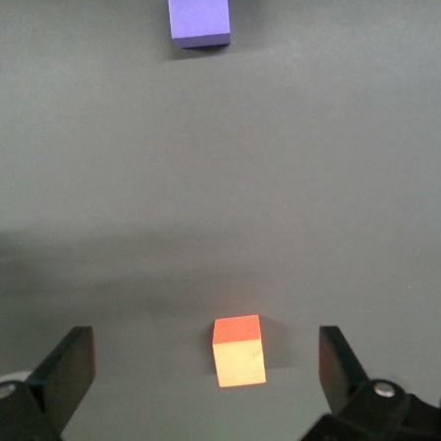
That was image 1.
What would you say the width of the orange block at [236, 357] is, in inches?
2.4 inches
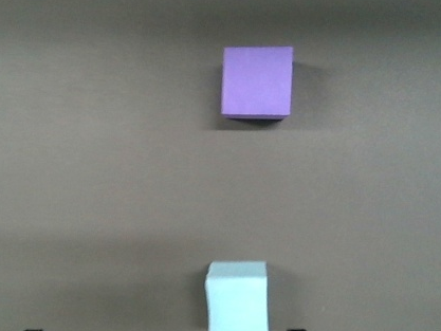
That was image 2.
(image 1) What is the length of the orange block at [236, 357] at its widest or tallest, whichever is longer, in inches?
3.3 inches
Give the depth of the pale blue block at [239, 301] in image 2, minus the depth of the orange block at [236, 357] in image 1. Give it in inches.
-3.6 inches
